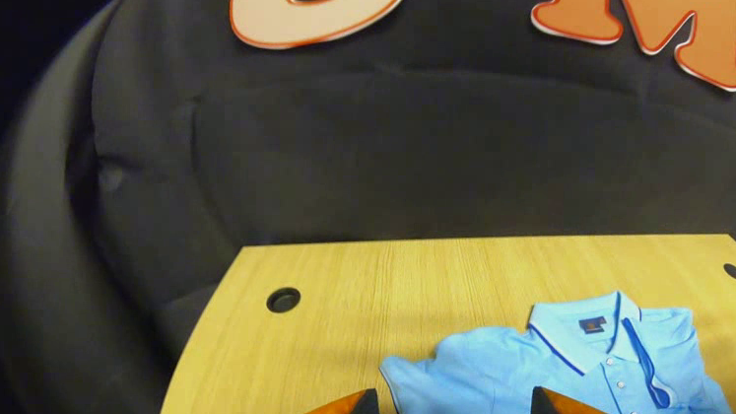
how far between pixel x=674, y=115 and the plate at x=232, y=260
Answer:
I don't see a plate.
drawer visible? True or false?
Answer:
False
